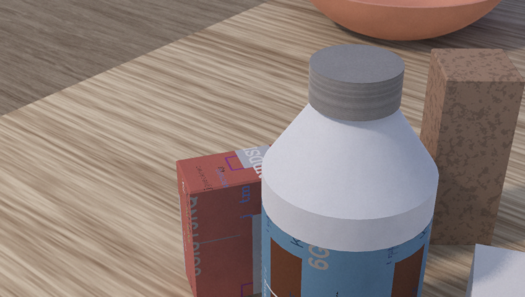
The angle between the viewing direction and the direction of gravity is 59°.
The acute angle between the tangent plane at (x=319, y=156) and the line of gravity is 34°.
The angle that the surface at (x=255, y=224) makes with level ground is 90°.
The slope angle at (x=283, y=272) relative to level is 90°.
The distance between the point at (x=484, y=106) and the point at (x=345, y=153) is 114 mm.
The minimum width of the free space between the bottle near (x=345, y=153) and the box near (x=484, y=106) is 52 mm.
